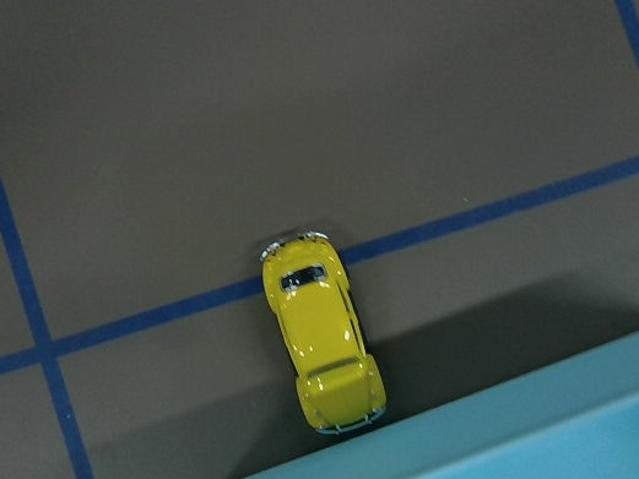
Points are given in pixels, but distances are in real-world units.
how far the spot at pixel <146, 473> from the spot at pixel <320, 235>
Approximately 17.6 cm.

How much is the distance from the spot at pixel <331, 139> to the spot at pixel <231, 115>?
Approximately 6.3 cm.

what depth is the spot at pixel <320, 235> at
Approximately 33.8 cm.

Looking at this photo, what's the depth of the spot at pixel <331, 139>?
Approximately 34.1 cm.

From this vantage point, how far off is the spot at pixel <123, 147>?
Approximately 34.3 cm.

How far away from the viewer does the spot at pixel <579, 61> sit?
Approximately 34.0 cm.

how far away is the spot at pixel <142, 335> from the camera in this shot
Approximately 33.9 cm.

